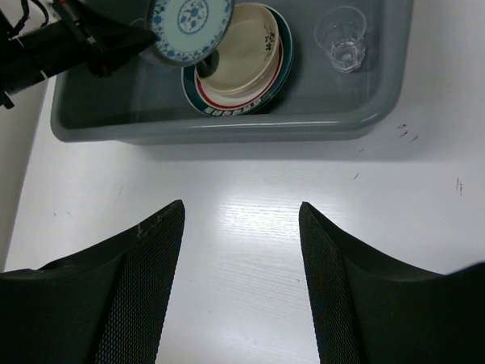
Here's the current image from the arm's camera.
The TCP must translate sideways to align with the saucer seen at (210, 103), by 2.6 inches left.
Straight-line range from the fingertips to the patterned plate seen at (191, 8): 15.4 inches.
Depth-wise, along the approach, the saucer seen at (210, 103) lies in front of the fingers by 13.2 inches.
